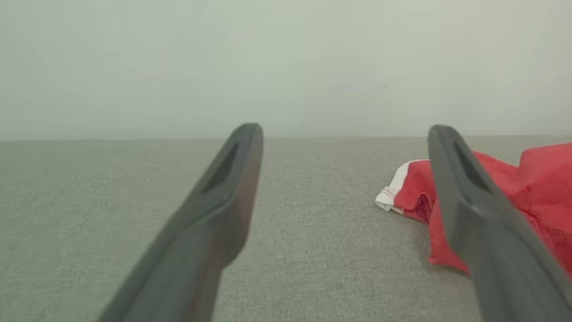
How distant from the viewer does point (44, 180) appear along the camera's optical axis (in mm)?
382

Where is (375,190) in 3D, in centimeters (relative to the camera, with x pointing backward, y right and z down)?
(-37.2, 7.8, 2.6)

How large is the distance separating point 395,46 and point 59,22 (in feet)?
1.493

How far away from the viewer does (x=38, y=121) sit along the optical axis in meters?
0.596

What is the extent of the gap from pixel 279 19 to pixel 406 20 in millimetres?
187

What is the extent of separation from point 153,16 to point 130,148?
203mm

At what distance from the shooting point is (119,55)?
1.840 feet

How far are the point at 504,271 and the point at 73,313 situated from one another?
257 mm

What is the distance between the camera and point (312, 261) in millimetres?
297

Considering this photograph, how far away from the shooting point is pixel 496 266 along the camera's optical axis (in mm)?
74

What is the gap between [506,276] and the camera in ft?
0.234

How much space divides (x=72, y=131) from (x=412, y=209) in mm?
487

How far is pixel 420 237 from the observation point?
0.322 metres

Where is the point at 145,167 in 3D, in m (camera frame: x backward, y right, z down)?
(-0.399, -0.128, 0.005)

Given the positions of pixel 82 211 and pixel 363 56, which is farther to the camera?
pixel 363 56

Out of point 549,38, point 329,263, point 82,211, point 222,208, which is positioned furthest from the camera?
point 549,38

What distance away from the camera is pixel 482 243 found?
79mm

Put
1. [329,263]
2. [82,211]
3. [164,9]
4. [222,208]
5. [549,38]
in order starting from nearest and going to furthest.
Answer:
1. [222,208]
2. [329,263]
3. [82,211]
4. [164,9]
5. [549,38]

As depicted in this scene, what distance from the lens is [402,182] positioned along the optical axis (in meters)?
0.369

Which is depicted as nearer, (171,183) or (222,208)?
(222,208)

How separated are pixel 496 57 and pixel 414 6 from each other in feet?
0.565

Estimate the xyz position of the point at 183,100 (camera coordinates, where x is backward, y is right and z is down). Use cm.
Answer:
(-60.3, -14.6, -8.7)

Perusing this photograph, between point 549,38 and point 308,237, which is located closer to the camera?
point 308,237
